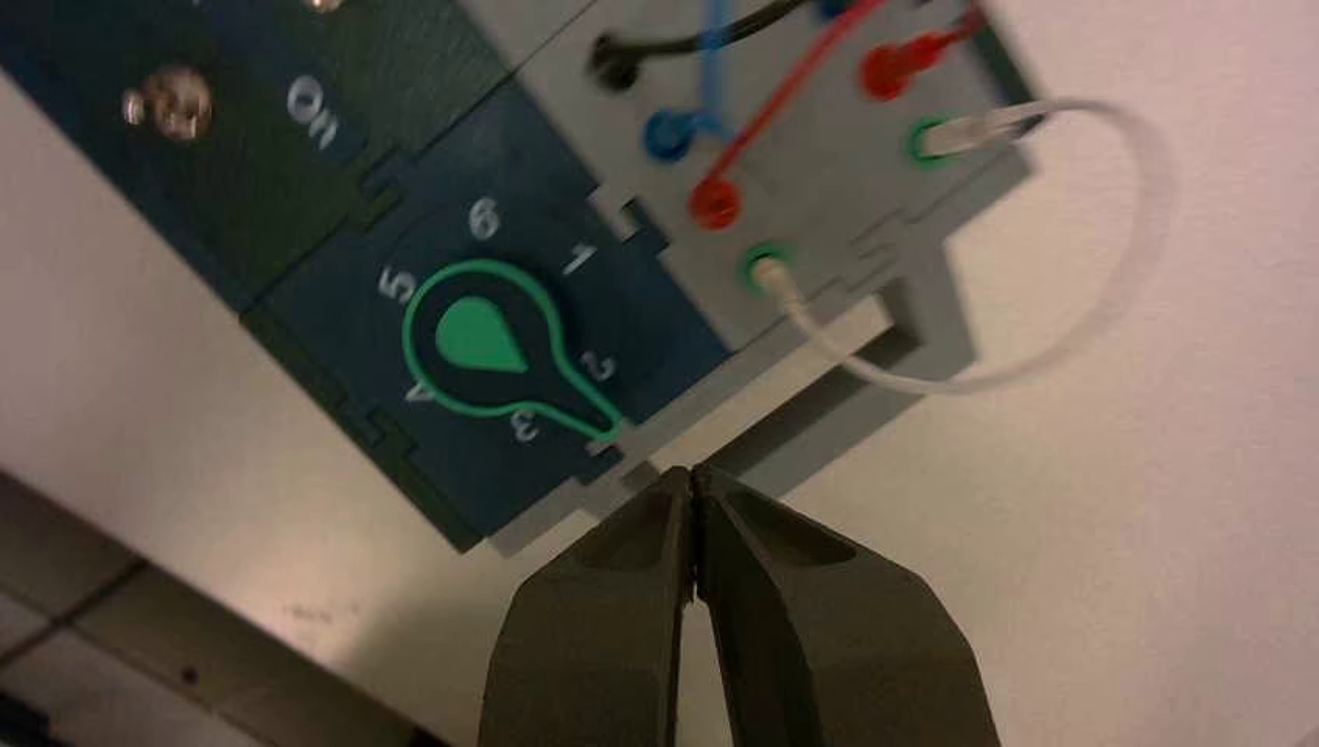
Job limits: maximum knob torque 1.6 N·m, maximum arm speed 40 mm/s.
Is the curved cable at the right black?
No, it's white.
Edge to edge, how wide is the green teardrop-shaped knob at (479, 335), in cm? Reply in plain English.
To fit around the green teardrop-shaped knob at (479, 335), the fingers should spread 1.9 cm.
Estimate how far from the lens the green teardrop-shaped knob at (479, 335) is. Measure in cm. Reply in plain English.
The green teardrop-shaped knob at (479, 335) appears at a camera distance of 17.3 cm.
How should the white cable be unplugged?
Grip it by its plug and pull straight out rather than tugging the wire.
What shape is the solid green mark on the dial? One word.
Teardrop
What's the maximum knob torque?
The maximum knob torque is 1.6 N·m.
